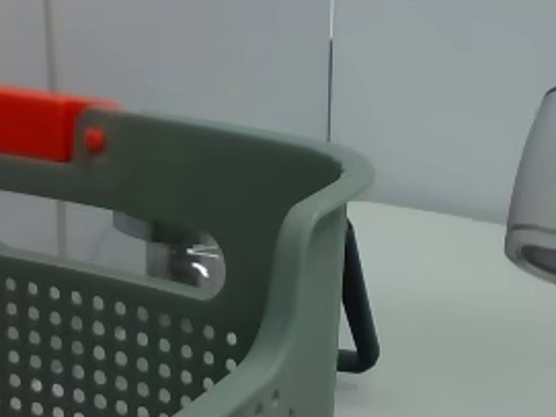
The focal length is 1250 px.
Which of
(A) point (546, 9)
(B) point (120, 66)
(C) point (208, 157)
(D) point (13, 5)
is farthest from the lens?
(A) point (546, 9)

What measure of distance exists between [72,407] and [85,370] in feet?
0.057

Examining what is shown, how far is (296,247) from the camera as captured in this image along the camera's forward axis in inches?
13.04

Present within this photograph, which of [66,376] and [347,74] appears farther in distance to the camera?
[347,74]

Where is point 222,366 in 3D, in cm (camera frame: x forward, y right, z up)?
(44.7, -2.0, -5.7)

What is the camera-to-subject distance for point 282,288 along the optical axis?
33.4 cm

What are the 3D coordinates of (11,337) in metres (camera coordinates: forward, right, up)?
(0.489, -0.104, -0.051)

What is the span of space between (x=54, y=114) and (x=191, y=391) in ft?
0.368

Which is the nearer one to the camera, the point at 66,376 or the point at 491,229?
the point at 66,376

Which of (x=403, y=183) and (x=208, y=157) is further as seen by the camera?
(x=403, y=183)

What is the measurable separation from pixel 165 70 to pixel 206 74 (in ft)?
0.169

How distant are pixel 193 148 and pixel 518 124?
54.4 cm

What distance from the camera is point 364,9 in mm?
968

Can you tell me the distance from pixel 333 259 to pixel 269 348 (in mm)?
45

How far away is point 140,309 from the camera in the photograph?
0.461 meters

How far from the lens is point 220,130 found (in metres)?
0.423

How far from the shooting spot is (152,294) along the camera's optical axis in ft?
1.500

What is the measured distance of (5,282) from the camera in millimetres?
485

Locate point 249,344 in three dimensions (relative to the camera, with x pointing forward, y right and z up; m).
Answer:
(0.439, -0.010, -0.048)

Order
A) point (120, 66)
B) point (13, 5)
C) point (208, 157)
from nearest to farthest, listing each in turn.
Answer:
point (208, 157) < point (13, 5) < point (120, 66)

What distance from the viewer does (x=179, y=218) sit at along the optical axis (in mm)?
440

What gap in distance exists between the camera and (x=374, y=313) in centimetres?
76.4

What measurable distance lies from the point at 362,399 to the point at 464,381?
2.45 inches
